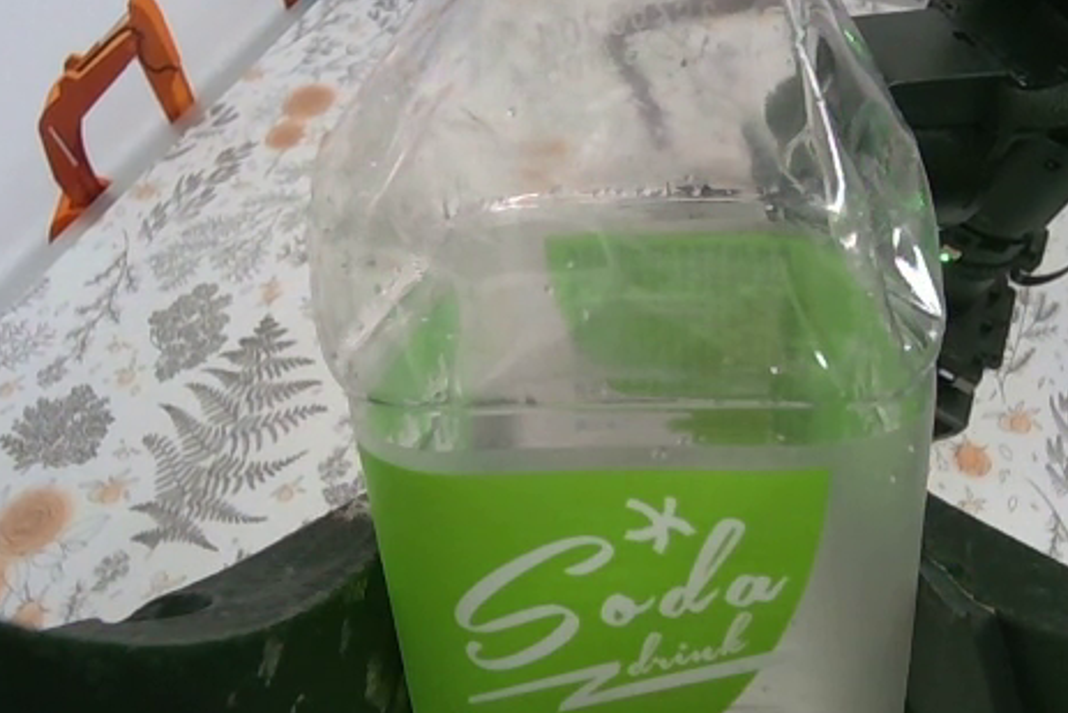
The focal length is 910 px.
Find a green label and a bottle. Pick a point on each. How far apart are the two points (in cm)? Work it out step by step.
Green label: pixel (587, 617), depth ≈ 7.6 cm
Bottle: pixel (628, 305), depth ≈ 7.0 cm
Gap in the image plane ≈ 2.6 cm
Depth gap = 7.6 - 7.0 = 0.6 cm
Distance = √(gap in the image plane² + depth gap²) = √(2.6² + 0.6²) = 2.7 cm
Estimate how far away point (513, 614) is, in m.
0.08
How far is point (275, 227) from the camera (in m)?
0.62
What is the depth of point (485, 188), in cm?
7.2
